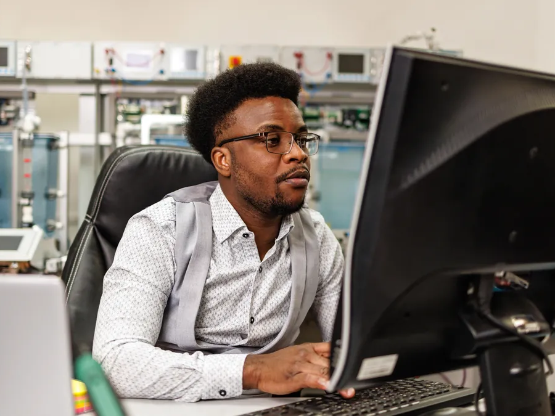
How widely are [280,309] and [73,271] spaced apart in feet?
1.52

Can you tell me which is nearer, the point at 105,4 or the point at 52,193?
the point at 52,193

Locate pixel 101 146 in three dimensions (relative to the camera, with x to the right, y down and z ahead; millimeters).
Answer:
(-1225, -425, 3606)

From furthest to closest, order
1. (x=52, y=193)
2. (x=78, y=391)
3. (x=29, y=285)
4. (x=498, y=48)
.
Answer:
(x=498, y=48) → (x=52, y=193) → (x=78, y=391) → (x=29, y=285)

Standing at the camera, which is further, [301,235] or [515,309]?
[301,235]

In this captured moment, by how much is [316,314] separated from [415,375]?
63 cm

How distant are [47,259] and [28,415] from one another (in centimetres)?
271

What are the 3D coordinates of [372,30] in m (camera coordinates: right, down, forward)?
(0.75, -1.40, 4.20)

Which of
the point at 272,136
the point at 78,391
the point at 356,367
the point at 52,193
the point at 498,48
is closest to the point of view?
the point at 356,367

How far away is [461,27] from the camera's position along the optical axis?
404cm

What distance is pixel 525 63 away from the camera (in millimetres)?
3866

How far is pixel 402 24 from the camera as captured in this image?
412cm

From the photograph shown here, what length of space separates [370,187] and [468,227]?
12 centimetres

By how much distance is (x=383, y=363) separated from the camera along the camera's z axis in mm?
554

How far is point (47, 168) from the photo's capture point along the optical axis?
332cm

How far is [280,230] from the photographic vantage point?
1131 mm

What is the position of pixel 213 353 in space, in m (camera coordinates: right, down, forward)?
(-0.13, 0.29, 1.05)

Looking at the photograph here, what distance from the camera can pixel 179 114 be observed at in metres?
3.45

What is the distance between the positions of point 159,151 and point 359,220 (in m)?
0.85

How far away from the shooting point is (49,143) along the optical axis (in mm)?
3271

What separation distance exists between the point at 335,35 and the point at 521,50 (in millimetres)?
1352

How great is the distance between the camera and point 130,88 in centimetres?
357

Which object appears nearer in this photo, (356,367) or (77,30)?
(356,367)
